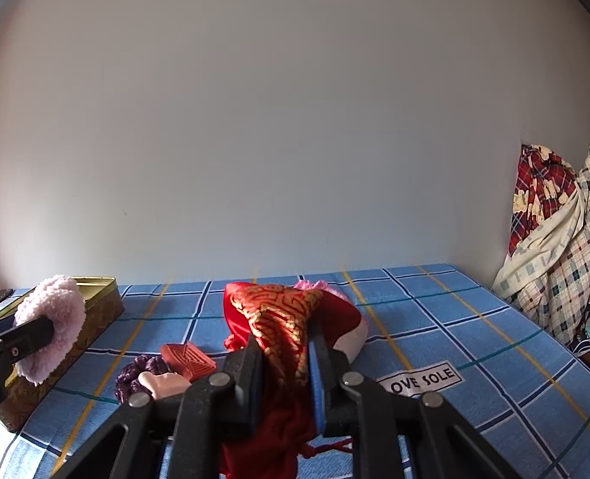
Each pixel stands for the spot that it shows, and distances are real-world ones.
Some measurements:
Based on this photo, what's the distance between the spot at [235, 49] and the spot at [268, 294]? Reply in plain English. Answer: The actual distance between the spot at [235, 49] and the spot at [268, 294] is close to 42.6 cm.
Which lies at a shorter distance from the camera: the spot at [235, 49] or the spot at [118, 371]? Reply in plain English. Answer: From the camera's viewpoint, the closer of the spot at [235, 49] and the spot at [118, 371] is the spot at [118, 371].
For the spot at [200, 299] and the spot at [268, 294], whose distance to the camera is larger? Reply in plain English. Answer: Between the spot at [200, 299] and the spot at [268, 294], the more distant from the lens is the spot at [200, 299].
